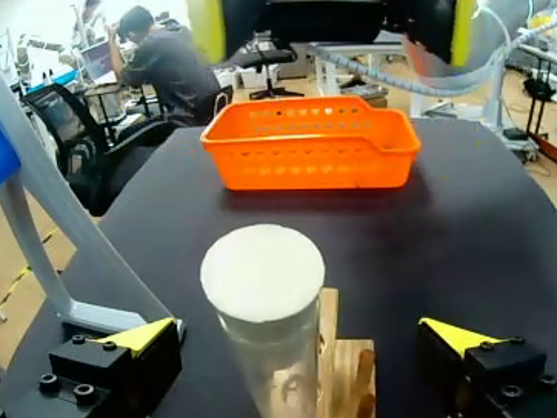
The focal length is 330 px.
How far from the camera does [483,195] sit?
1.310 ft

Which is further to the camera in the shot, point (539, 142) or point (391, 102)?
point (391, 102)

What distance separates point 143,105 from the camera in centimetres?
238.4

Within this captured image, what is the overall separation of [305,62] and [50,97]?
3194 millimetres

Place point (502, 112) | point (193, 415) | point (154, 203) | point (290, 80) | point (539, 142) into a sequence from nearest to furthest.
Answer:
point (193, 415) < point (154, 203) < point (539, 142) < point (502, 112) < point (290, 80)

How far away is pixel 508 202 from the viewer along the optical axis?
38.1 cm

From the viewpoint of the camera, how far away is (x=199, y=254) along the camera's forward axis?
15.00 inches

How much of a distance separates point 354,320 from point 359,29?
24.1 cm

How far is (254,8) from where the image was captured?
147 millimetres

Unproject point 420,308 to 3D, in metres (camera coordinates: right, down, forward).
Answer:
(0.135, 0.096, 0.282)

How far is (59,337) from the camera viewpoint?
0.292 m

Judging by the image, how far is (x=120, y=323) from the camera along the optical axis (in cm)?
29.2

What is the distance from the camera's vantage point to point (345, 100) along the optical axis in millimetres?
499

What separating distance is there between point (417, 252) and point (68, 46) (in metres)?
2.835

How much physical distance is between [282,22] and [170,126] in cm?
113.6

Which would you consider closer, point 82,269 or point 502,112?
point 82,269

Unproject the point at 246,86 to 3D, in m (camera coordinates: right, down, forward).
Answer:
(-0.373, -1.408, 3.574)
